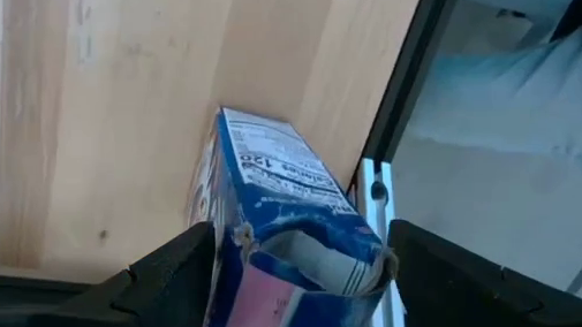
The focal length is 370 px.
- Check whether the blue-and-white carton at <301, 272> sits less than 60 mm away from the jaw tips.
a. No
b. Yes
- b
